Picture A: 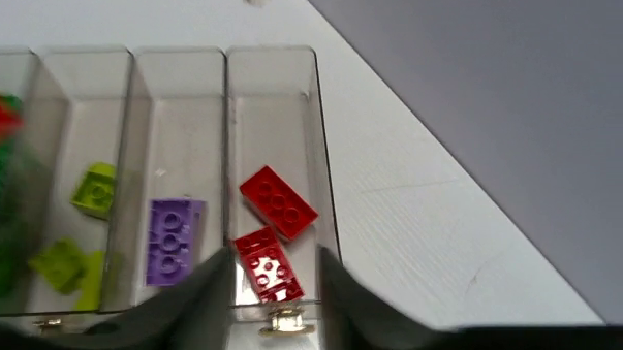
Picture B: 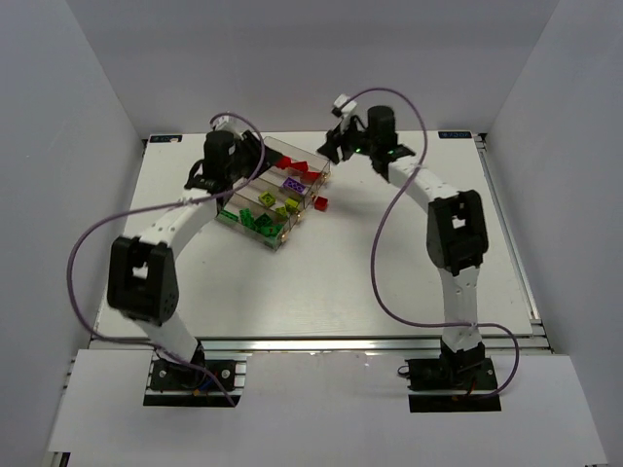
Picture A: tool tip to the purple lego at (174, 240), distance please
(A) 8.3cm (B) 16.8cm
(B)
